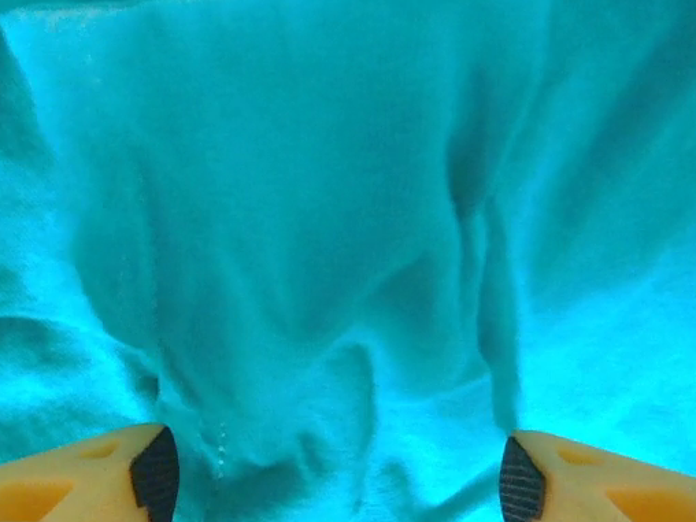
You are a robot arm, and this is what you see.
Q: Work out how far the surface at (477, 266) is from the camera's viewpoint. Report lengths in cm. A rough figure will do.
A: about 10 centimeters
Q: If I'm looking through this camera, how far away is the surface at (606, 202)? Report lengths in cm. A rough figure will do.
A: about 10 centimeters
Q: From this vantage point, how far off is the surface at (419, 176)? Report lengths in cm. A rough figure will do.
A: about 9 centimeters
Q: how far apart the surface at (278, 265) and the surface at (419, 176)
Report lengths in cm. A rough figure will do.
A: about 3 centimeters
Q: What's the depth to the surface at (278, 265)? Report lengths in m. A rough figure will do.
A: about 0.09 meters
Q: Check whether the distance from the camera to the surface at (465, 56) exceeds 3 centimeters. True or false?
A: true
